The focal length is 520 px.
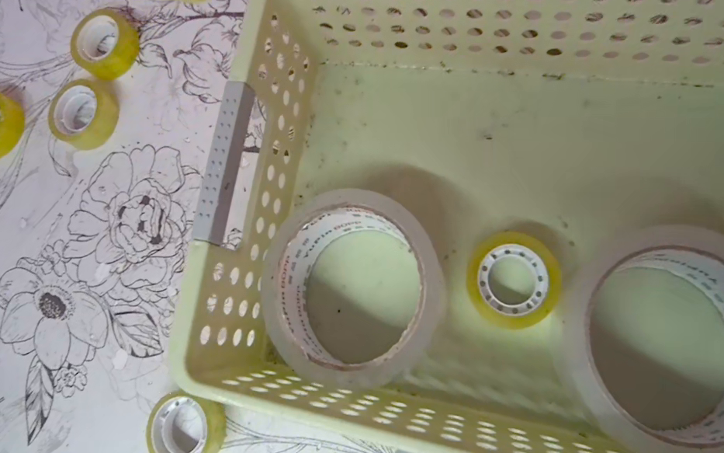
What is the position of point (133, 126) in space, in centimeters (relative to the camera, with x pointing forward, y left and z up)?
(38.1, 16.9, 6.9)

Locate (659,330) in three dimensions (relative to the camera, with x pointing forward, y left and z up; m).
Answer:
(0.280, -0.155, -0.050)

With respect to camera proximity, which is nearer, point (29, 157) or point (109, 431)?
point (109, 431)

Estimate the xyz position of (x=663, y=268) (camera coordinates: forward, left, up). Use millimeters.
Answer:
(282, -159, -20)

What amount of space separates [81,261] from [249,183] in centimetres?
14.9

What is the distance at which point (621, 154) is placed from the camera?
0.990 ft

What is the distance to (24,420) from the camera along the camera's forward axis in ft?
1.15

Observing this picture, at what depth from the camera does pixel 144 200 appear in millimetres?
366

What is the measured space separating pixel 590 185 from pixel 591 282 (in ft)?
0.24

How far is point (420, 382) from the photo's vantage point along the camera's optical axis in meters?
0.30

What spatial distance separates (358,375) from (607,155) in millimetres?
183

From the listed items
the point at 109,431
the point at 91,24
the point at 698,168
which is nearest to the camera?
the point at 698,168

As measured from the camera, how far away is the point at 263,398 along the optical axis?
0.24 meters

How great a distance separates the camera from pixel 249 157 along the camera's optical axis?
1.025 feet

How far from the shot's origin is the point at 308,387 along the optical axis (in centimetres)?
28.1

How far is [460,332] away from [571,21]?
167 mm

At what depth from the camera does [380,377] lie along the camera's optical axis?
25.9 cm

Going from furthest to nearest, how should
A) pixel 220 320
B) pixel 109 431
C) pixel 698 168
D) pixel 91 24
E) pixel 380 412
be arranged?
pixel 91 24 > pixel 109 431 > pixel 698 168 > pixel 220 320 > pixel 380 412

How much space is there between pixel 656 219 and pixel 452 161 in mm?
115

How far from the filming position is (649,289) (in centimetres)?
28.5

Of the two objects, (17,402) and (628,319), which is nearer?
(628,319)

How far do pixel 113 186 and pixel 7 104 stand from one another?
11.1 cm

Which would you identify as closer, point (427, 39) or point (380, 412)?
point (380, 412)
